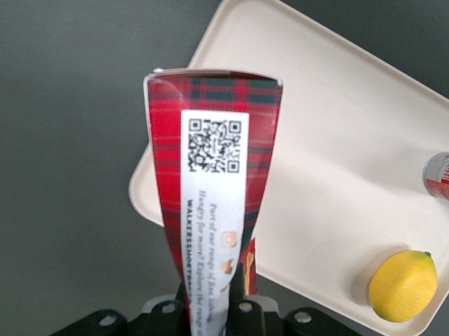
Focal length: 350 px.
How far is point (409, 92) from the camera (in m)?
0.379
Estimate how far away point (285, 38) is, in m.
0.367
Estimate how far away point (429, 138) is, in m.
0.386
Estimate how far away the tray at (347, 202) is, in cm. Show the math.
Physical size ≈ 26.7 cm
Edges: (261, 275), (385, 63)
Apparent size = √((385 − 261)² + (275 − 63)²) = 246 px
Depth = focal length × physical size ÷ apparent size = 350 × 26.7 ÷ 246 = 38.0 cm
